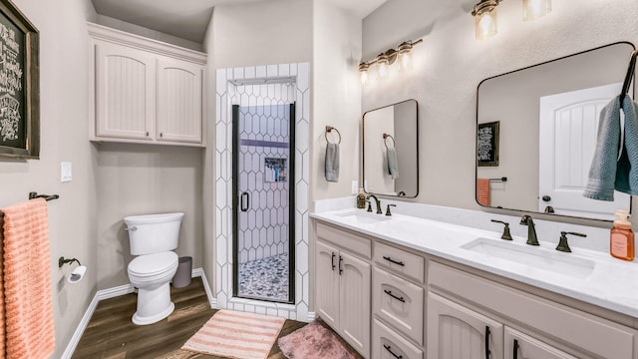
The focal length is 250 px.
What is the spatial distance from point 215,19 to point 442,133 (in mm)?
2129

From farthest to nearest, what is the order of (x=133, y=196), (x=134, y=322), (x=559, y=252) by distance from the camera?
(x=133, y=196)
(x=134, y=322)
(x=559, y=252)

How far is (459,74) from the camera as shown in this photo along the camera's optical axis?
163 centimetres

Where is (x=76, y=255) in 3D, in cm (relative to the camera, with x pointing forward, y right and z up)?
(181, -179, -56)

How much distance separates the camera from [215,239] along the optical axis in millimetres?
2215

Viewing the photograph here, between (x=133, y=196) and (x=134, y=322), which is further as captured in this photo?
(x=133, y=196)

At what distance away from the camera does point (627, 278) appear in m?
0.86

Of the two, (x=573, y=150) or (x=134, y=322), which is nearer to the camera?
(x=573, y=150)

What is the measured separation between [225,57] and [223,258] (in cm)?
179

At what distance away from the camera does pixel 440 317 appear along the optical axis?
1.13 m

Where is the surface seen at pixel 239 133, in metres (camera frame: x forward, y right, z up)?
(2.24, -0.72, 0.42)

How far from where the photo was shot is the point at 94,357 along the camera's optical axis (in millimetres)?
1648

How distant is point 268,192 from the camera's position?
9.99ft

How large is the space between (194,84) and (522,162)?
2749 millimetres

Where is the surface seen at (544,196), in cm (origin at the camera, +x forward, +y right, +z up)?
(126, 116, -9)

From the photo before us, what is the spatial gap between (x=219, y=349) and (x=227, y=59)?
2.30 m

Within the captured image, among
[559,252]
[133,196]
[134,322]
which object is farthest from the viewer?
[133,196]

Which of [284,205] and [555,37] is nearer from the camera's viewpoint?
[555,37]

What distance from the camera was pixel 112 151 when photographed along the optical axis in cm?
238

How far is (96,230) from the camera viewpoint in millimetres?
2307

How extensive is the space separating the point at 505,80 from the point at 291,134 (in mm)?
1509

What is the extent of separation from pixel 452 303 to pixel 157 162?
112 inches

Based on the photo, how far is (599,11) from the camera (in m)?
1.12
